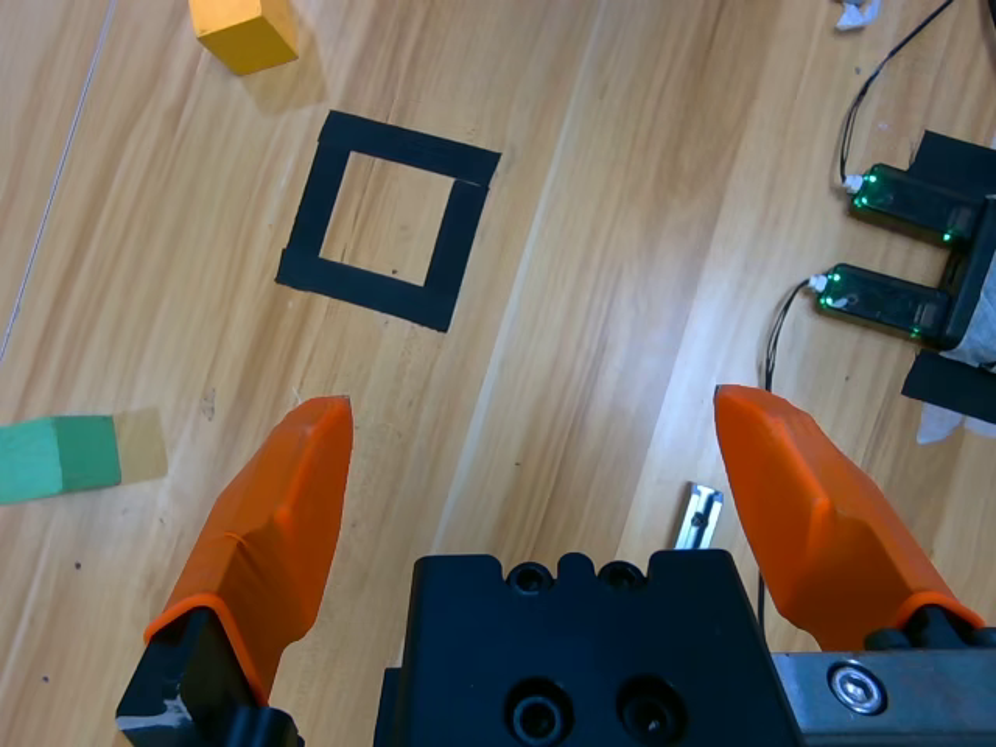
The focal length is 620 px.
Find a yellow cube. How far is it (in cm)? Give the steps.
Pixel: (243, 31)
Edges: (196, 38), (298, 38)
Span in pixels = 298 - 196 = 102 px
Physical span ≈ 5.4 cm
Distance = focal length * physical span / span in pixels = 620 * 5.4 / 102 = 32.8 cm
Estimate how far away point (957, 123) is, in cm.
30.1
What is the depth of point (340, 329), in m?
0.337
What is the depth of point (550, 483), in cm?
31.8
